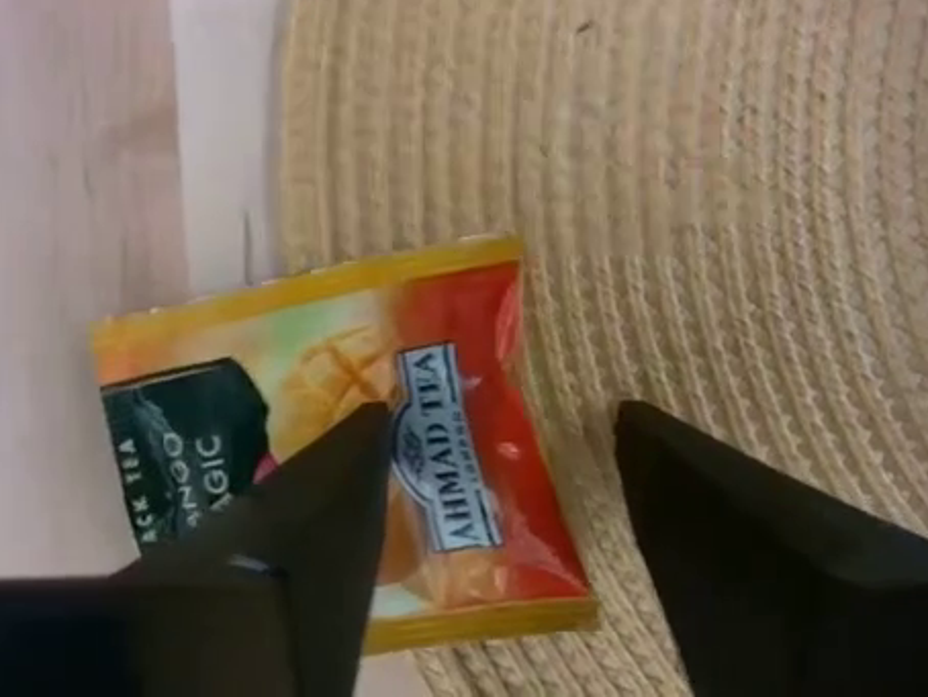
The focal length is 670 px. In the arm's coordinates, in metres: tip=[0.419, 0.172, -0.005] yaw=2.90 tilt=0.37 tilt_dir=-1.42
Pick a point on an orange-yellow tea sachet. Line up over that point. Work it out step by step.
Orange-yellow tea sachet: pixel (442, 448)
Going straight down, the gripper lands at: (521, 441)
Gap right in the picture ≈ -0.011 m
Gap up in the picture ≈ 0.000 m
Picture right, in the arm's axes = (cos(yaw), sin(yaw)) = (cos(2.90), sin(2.90)) = (-0.971, 0.239)
Picture up, in the arm's axes = (-sin(yaw), cos(yaw)) = (-0.239, -0.971)
Move = gap right × picture right + gap up × picture up = -0.011 × (-0.971, 0.239) + 0.000 × (-0.239, -0.971) = (0.011, -0.003) m
Target = tip + move = (0.419, 0.172) + (0.011, -0.003) = (0.430, 0.169) m
Distance to move = √(0.011² + (-0.003)²) = 0.011 m
Lined up to begin with (within 0.02 m)? 0.011 < 0.02, so yes
